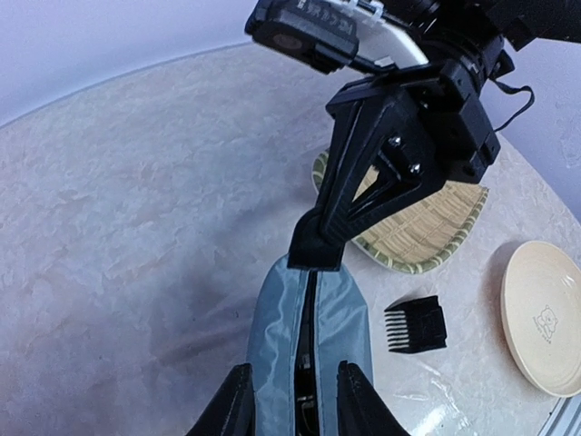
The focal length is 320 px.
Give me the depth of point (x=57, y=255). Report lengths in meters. Around 0.257 m
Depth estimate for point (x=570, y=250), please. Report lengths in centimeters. Around 36.9 cm
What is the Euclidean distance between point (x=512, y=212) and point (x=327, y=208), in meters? Around 0.372 m
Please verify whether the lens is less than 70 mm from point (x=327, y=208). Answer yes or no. No
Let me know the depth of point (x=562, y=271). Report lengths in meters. Around 0.322 m
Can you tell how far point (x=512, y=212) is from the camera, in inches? Around 15.2 in
